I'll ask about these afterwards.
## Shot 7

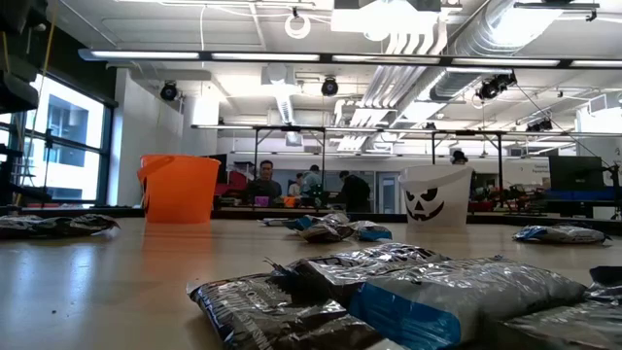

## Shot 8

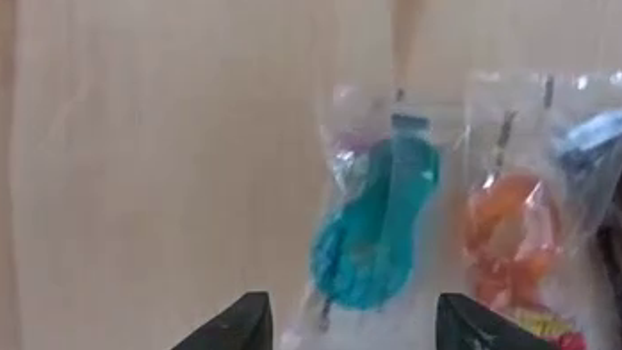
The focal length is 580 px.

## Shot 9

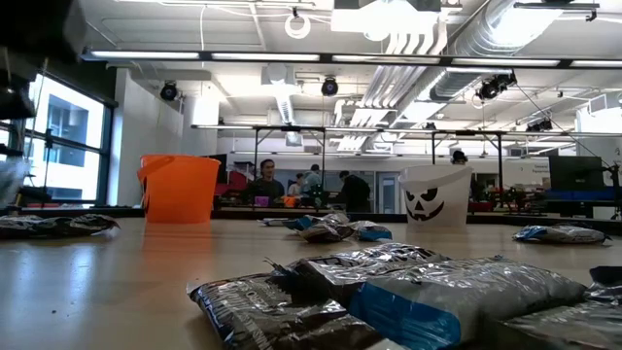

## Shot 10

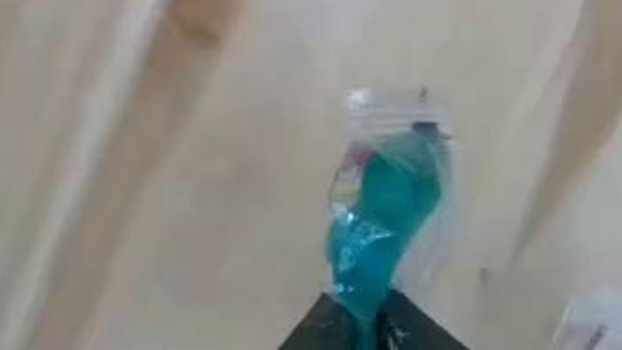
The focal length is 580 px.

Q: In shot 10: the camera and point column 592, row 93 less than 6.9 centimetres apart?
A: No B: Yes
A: A
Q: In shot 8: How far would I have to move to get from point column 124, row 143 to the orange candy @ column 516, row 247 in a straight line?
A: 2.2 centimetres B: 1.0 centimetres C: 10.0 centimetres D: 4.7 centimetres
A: C
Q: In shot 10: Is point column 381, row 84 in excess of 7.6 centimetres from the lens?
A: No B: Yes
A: B
